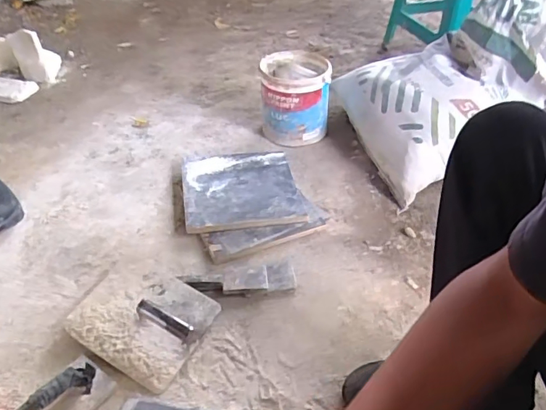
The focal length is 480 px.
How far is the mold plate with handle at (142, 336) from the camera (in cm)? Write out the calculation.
Edges: (97, 285), (191, 355)
True size ≈ 19.3 cm
Size in the image = √((191 - 97)² + (355 - 285)²) = 117 px
Depth = focal length · true size / size in the image = 480 · 19.3 / 117 = 79.2 cm
